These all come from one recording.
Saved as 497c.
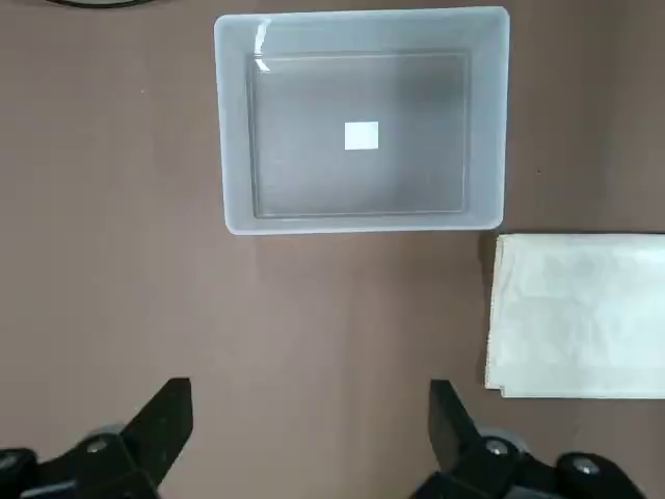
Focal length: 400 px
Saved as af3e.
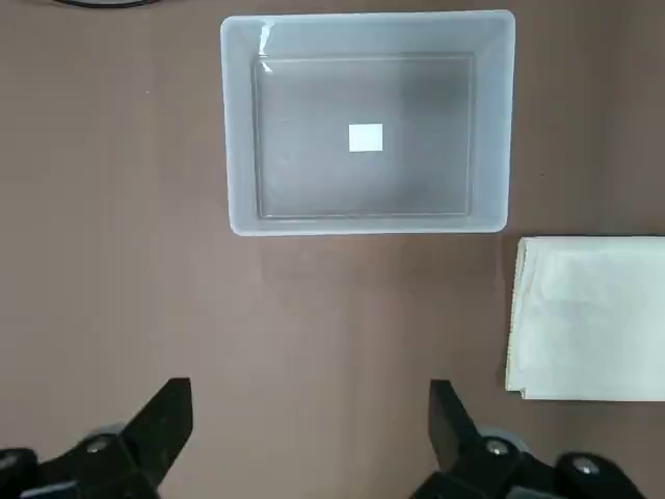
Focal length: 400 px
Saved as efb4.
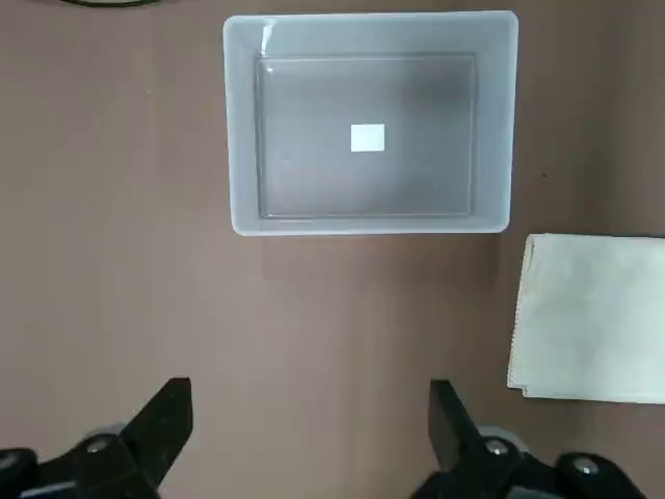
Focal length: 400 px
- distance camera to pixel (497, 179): 48.9 centimeters
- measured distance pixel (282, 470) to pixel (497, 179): 52.8 centimeters
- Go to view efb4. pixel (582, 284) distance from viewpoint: 56.2 centimeters
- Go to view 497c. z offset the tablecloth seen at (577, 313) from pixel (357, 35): 8.5 centimeters
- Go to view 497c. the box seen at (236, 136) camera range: 49.7 centimeters
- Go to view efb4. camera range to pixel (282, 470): 62.3 centimeters
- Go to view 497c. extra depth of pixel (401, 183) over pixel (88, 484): 48.3 centimeters
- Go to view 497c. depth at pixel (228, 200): 47.0 centimeters
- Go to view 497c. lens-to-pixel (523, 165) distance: 55.4 centimeters
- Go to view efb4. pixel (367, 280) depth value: 58.0 centimeters
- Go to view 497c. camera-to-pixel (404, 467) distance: 61.9 centimeters
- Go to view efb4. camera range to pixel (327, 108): 54.9 centimeters
